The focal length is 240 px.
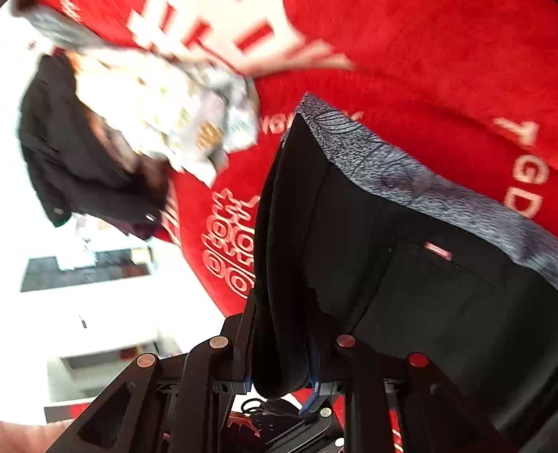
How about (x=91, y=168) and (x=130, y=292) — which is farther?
(x=130, y=292)

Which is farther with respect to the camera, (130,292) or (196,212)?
(130,292)

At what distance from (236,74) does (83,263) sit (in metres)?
3.53

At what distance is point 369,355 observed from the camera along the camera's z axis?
6.8 centimetres

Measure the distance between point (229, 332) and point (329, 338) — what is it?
0.126 feet

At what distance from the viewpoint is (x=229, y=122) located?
1.249ft

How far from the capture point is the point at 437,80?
5.90 inches

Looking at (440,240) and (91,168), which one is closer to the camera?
(440,240)

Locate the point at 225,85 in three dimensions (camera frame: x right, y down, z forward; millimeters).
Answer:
(-90, -238, 349)

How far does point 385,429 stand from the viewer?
0.04 meters

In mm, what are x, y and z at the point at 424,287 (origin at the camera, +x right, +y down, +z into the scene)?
(122, 51, 172)

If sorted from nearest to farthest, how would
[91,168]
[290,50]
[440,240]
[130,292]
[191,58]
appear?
[440,240], [290,50], [191,58], [91,168], [130,292]

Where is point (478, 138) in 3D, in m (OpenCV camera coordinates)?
(0.183, -0.083, 0.155)

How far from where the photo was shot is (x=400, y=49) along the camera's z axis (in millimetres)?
147

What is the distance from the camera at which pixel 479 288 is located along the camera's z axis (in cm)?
14.1

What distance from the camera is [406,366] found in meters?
0.06

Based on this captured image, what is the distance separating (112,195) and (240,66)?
0.41 meters

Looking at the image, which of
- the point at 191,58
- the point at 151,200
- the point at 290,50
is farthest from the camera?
the point at 151,200

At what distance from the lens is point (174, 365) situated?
2.68 inches

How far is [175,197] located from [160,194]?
5.6 cm

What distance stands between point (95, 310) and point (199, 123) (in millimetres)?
3493

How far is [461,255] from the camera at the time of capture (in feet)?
0.50

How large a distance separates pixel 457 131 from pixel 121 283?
11.800 feet
